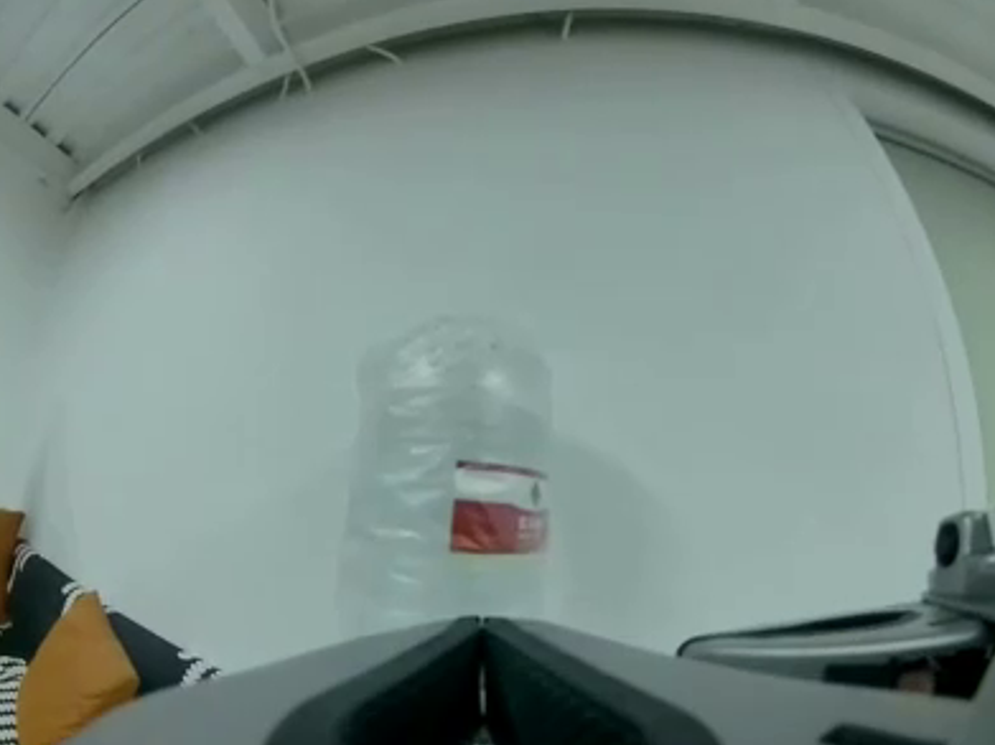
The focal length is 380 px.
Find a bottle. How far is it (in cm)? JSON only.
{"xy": [451, 461], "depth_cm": 41.0}
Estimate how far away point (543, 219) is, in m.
0.802
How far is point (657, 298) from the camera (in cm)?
70.5
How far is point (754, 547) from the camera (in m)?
0.571
